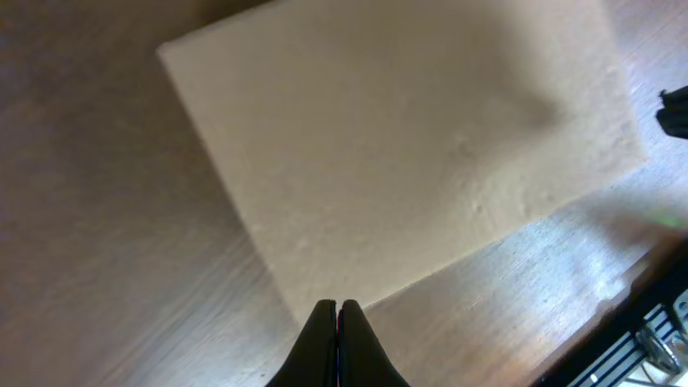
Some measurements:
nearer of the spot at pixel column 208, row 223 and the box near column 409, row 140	The box near column 409, row 140
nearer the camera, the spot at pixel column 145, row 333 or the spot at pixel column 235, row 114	The spot at pixel column 235, row 114
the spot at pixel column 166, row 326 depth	26.8 cm
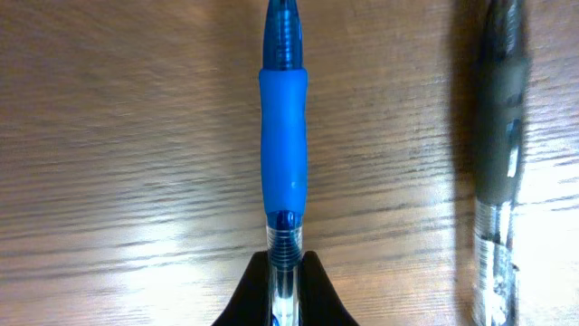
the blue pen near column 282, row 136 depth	7.4 cm
